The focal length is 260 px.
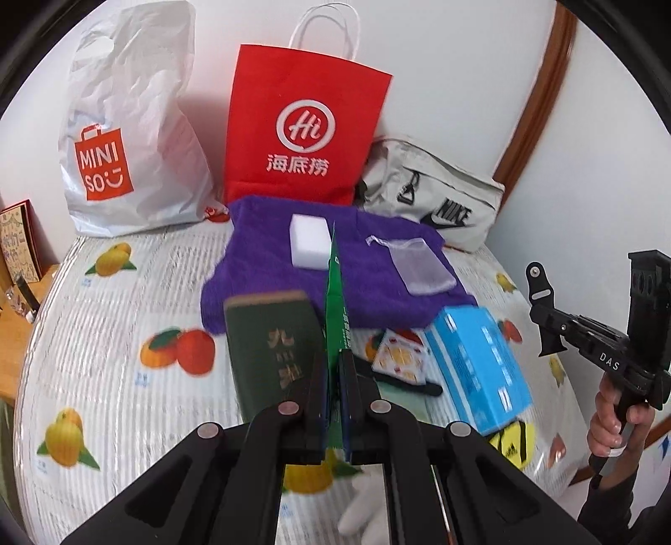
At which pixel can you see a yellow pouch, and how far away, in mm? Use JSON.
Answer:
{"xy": [510, 440], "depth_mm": 211}

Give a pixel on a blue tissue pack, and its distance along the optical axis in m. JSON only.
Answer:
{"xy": [478, 368], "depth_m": 0.237}

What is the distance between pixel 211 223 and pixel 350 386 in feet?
1.175

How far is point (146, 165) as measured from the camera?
0.216 metres

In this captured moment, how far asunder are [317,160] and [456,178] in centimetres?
27.7

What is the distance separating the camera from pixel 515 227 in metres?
0.611

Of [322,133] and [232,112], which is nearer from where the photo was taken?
[232,112]

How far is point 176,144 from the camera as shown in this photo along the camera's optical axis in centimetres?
23.8

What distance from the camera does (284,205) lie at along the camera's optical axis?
37.7cm

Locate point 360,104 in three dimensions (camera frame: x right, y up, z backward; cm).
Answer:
(4.3, 27.8, -30.8)

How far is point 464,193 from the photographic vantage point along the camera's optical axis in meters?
0.446

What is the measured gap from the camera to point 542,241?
52.7cm

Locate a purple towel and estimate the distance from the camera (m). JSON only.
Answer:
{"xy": [356, 293], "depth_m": 0.292}

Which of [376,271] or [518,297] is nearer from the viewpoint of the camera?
[376,271]

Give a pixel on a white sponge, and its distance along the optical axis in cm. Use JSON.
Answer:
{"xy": [310, 241], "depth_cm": 32.9}

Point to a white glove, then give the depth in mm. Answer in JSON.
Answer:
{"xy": [365, 503], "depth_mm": 170}

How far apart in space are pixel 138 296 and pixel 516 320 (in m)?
0.621

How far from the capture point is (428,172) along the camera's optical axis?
0.410 meters

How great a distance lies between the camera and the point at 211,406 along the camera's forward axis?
19.8 cm

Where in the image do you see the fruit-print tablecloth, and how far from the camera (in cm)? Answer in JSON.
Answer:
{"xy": [126, 336], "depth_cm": 20.8}

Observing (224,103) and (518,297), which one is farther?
(518,297)

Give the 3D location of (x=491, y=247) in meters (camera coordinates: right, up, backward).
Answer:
(0.515, 0.141, -0.705)

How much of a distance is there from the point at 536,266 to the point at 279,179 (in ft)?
1.221
